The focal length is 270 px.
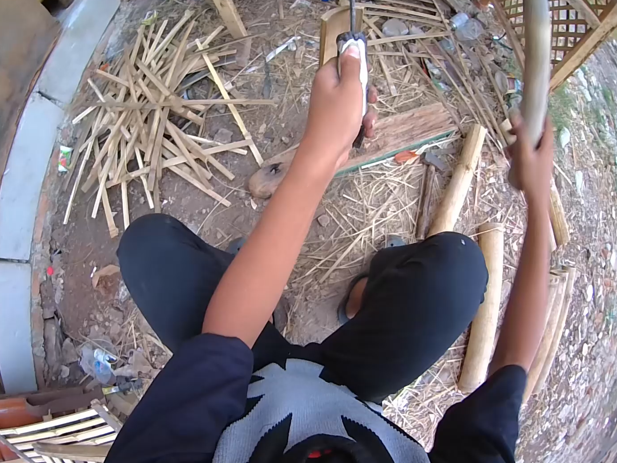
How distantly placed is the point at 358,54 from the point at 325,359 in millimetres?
473

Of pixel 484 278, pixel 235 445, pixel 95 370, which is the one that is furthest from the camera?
pixel 95 370

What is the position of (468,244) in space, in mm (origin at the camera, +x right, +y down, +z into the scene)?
(191, 16, 285)

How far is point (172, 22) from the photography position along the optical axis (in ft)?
2.65

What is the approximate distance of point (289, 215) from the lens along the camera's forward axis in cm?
25.2

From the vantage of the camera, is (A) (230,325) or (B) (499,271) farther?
(B) (499,271)

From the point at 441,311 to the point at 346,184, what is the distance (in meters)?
0.57

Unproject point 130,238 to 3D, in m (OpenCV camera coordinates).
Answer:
(-0.227, 0.010, 0.299)

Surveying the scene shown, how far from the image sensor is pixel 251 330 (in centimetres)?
30.1

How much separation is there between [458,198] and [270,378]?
69.6 centimetres

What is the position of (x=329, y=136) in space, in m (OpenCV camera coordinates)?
(0.019, -0.082, 0.228)

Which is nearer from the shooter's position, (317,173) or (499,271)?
(317,173)

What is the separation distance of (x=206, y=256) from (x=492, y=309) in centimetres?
80.1

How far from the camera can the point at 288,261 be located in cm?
28.1

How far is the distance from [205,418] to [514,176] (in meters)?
0.49

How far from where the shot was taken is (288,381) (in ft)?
1.16

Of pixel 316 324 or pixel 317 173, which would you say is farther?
pixel 316 324

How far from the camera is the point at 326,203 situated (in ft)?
2.55

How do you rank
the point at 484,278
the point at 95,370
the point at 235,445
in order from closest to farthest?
the point at 235,445
the point at 484,278
the point at 95,370

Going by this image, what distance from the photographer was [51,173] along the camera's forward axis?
69.1cm

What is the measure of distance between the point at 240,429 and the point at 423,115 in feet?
3.00

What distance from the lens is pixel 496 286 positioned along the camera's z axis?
26.81 inches

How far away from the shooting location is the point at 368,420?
0.26 m
